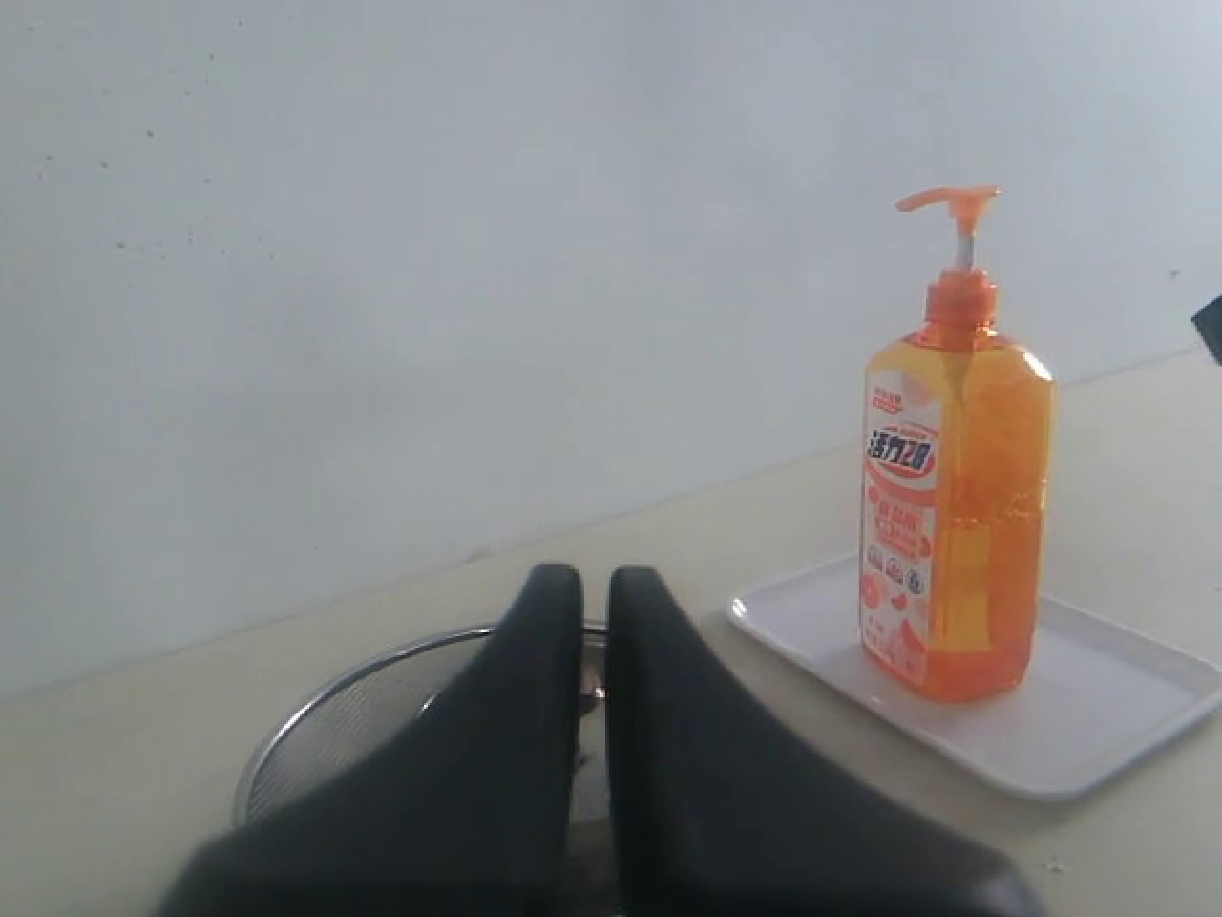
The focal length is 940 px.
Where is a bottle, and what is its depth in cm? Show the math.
Location: (957, 516)
Endpoints: (947, 704), (970, 187)
Size in pixels = sqrt((970 - 947)^2 + (704 - 187)^2) = 518 px
True size: about 27.8 cm
Distance = focal length * true size / size in pixels = 940 * 27.8 / 518 = 50.4 cm
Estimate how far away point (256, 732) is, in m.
0.531
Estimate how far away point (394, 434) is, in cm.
66.9
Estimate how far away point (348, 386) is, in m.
0.644
